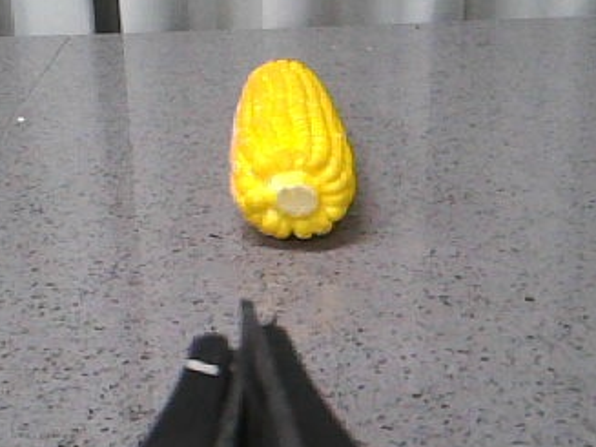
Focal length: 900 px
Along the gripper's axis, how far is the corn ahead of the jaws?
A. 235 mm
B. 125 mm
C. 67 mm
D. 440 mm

A

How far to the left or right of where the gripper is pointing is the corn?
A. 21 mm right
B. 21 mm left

A

